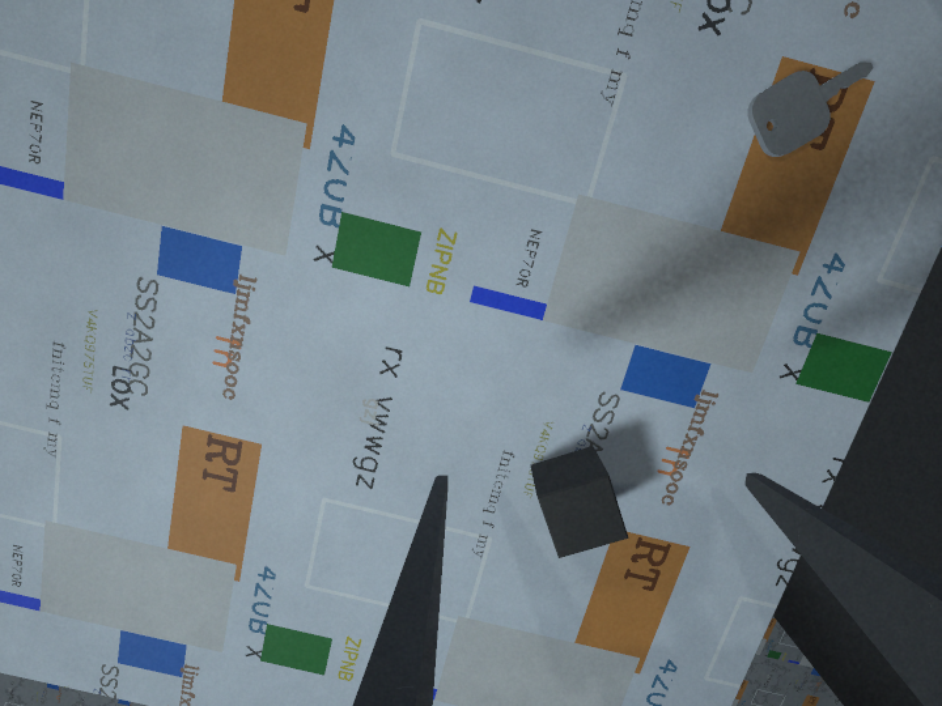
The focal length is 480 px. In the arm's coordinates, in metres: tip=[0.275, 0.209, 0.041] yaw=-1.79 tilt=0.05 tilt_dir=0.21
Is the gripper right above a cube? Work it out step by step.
Cube: pixel (578, 502)
Going straight down, the gripper lands at: (562, 410)
Error right in the image ≈ 0.003 m
Error up in the image ≈ -0.026 m
Image right, in the arm's axes = (cos(yaw), sin(yaw)) = (cos(-1.79), sin(-1.79)) = (-0.217, -0.976)
Image up, in the arm's axes = (-sin(yaw), cos(yaw)) = (0.976, -0.217)
Move = error right * image right + error up * image up = 0.003 * (-0.217, -0.976) + (-0.026) * (0.976, -0.217) = (-0.026, 0.003) m
Target = tip + move = (0.275, 0.209) + (-0.026, 0.003) = (0.249, 0.212) m
Length of the move = sqrt((-0.026)^2 + 0.003^2) = 0.026 m
Lined up (within 0.02 m)? 0.026 >= 0.02, so no
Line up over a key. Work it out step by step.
Key: pixel (797, 109)
Going straight down, the gripper lands at: (562, 410)
Error right in the image ≈ 0.078 m
Error up in the image ≈ 0.113 m
Image right, in the arm's axes = (cos(yaw), sin(yaw)) = (cos(-1.79), sin(-1.79)) = (-0.217, -0.976)
Image up, in the arm's axes = (-sin(yaw), cos(yaw)) = (0.976, -0.217)
Move = error right * image right + error up * image up = 0.078 * (-0.217, -0.976) + 0.113 * (0.976, -0.217) = (0.093, -0.101) m
Target = tip + move = (0.275, 0.209) + (0.093, -0.101) = (0.368, 0.108) m
Length of the move = sqrt(0.093^2 + (-0.101)^2) = 0.137 m
Already lined up (within 0.02 m)? 0.137 >= 0.02, so no
